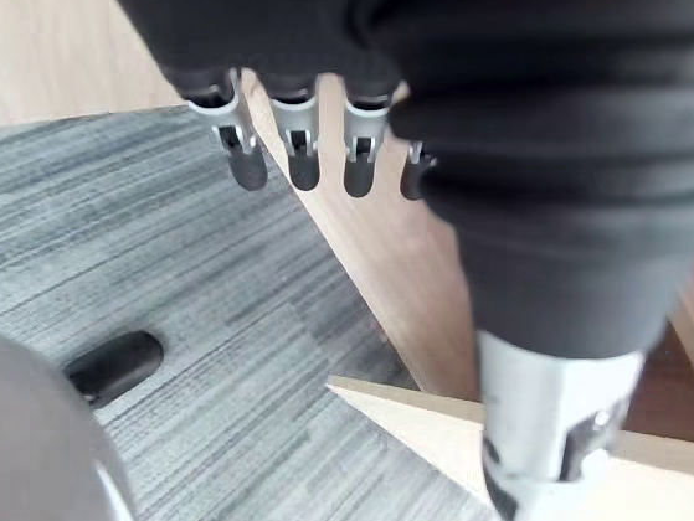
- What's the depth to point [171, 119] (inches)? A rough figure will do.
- 23 in
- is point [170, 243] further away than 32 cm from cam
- yes
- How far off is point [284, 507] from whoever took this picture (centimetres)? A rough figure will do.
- 55 cm
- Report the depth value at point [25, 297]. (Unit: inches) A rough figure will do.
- 18 in
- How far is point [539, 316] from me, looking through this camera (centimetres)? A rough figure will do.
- 5 cm
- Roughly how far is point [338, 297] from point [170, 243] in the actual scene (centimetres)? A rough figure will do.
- 27 cm
